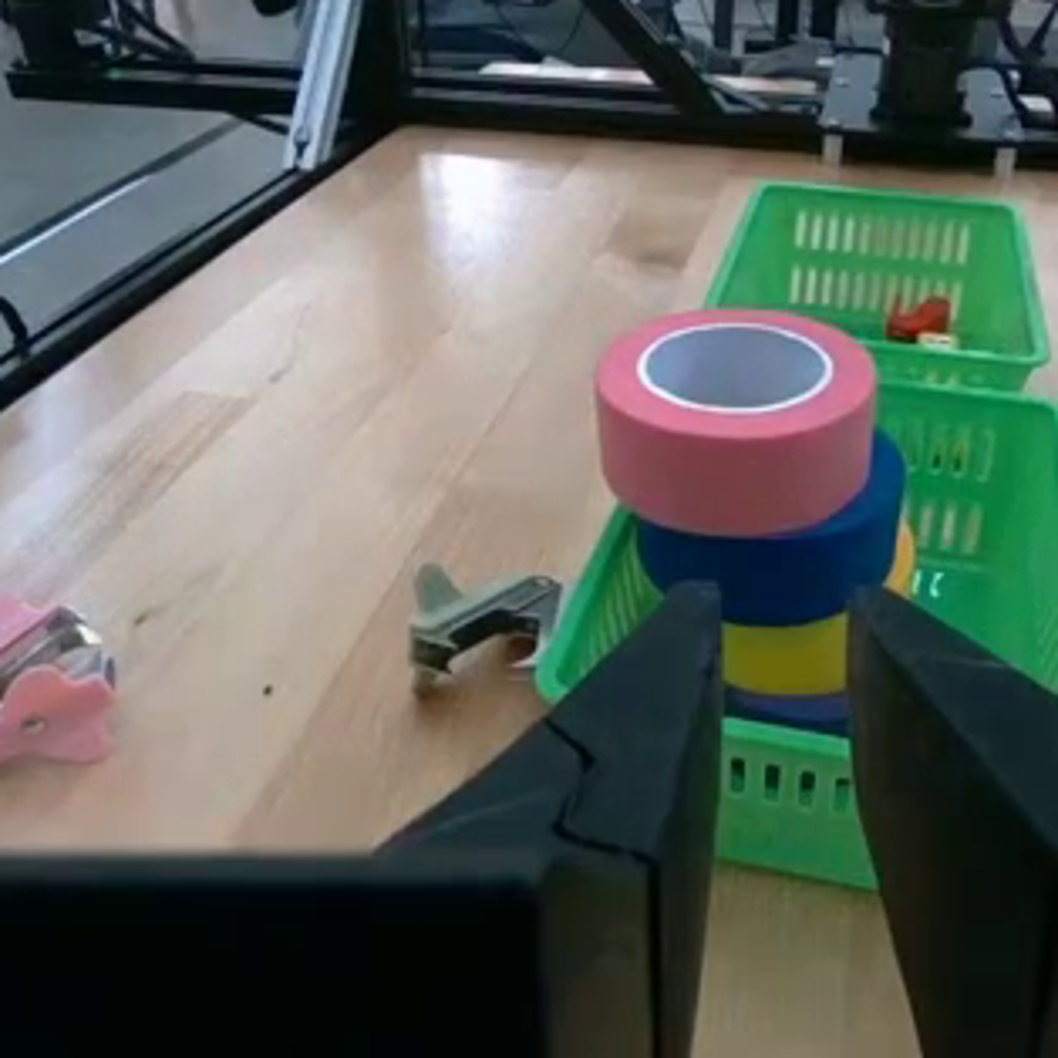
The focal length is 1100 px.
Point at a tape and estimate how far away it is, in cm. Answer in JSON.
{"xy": [736, 385], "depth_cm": 24.2}
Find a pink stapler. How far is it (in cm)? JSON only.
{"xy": [25, 699], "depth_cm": 25.7}
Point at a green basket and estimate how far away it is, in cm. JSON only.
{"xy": [988, 439], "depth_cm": 32.6}
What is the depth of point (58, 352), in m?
0.453
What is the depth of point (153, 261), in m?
0.532
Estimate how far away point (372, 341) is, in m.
0.465
